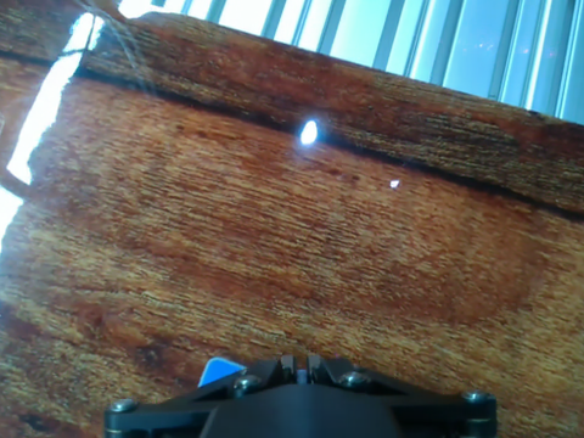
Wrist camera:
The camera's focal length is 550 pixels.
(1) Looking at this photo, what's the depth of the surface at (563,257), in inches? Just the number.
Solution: 13.3
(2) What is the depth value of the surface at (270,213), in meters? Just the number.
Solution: 0.345
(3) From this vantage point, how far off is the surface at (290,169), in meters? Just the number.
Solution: 0.352
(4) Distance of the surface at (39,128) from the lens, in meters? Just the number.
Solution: 0.360
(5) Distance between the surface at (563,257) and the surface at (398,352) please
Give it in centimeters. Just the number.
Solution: 12.0
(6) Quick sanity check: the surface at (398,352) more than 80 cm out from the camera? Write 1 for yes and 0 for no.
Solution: 0
